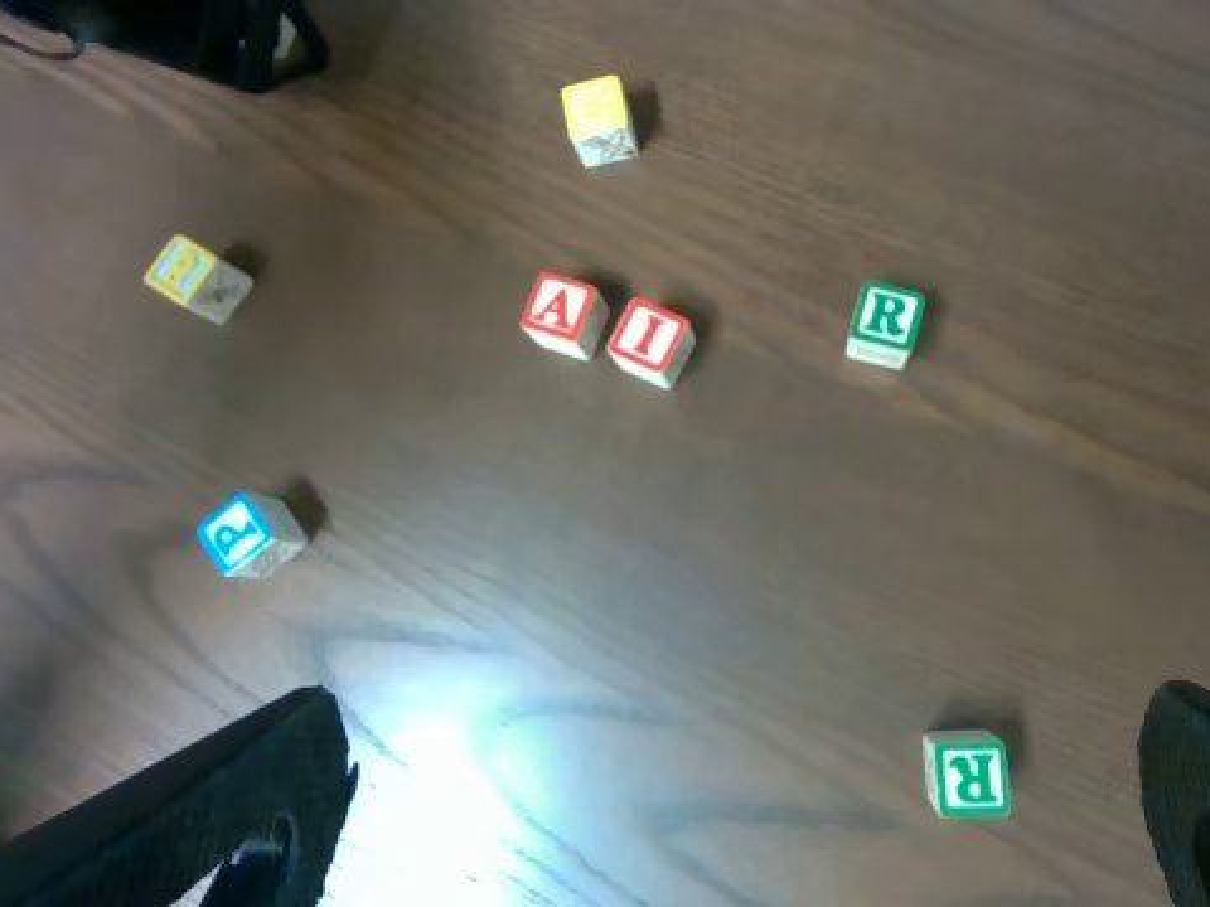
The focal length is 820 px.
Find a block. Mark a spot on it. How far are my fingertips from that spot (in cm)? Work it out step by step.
Where the fingertips would meet: pixel (729, 750), depth ~ 9.5 cm
Block: pixel (253, 537), depth ~ 38.4 cm
Forward = object depth - fingertip depth = 38.4 - 9.5 = 28.9 cm
Right of the fingertips ~ -22.6 cm
Down from the fingertips ~ 0.7 cm
Total distance = sqrt(forward**2 + right**2 + down**2) = sqrt(28.9**2 + (-22.6)**2 + 0.7**2) = 36.7 cm
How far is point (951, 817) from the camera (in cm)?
36.4
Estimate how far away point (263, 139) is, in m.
0.46
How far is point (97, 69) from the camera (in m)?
0.48
